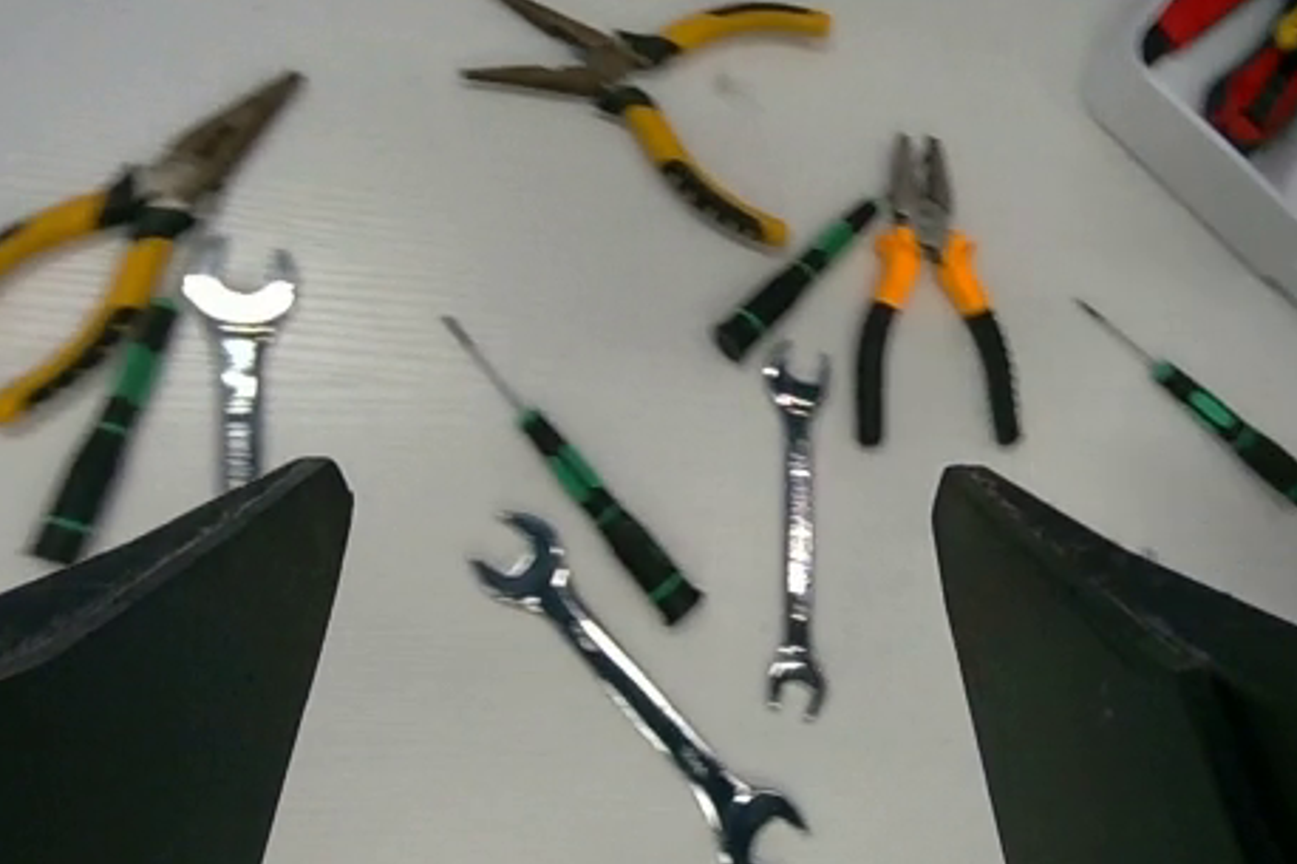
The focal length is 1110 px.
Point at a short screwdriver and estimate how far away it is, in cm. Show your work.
Position in the image: (647, 562)
Endpoints: (443, 321), (687, 612)
Size in pixels = √((687 − 443)² + (612 − 321)²) = 380 px
Real size ≈ 14.4 cm
Depth = focal length × real size ÷ size in pixels = 1110 × 14.4 ÷ 380 = 42.1 cm
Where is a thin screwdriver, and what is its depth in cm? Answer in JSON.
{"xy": [1281, 471], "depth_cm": 49.6}
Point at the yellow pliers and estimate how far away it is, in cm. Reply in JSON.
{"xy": [157, 199], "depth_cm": 39.7}
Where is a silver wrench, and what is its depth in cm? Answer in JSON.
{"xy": [734, 808], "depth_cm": 41.2}
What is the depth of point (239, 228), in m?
0.413
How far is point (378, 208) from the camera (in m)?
0.428
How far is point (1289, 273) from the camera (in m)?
0.520
